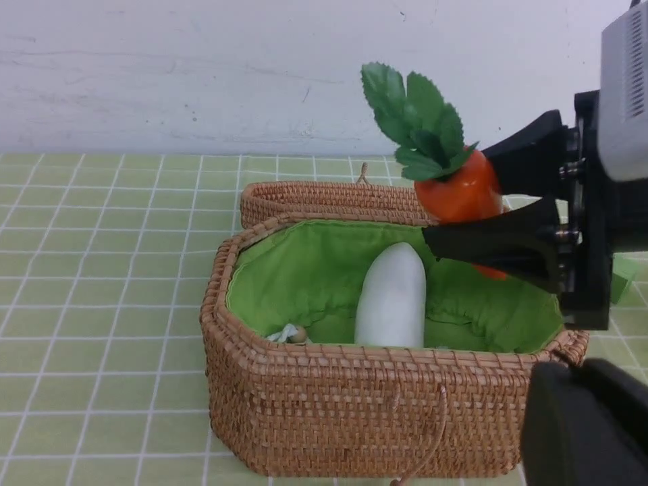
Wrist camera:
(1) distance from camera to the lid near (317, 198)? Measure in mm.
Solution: 608 mm.
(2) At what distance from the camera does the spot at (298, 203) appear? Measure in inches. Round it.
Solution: 24 in.
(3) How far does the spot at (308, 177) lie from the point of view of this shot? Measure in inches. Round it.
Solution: 31 in.
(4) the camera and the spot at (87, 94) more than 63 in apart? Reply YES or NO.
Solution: NO.
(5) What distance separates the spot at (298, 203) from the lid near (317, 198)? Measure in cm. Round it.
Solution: 2 cm.
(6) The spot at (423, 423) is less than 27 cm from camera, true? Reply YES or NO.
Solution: NO.
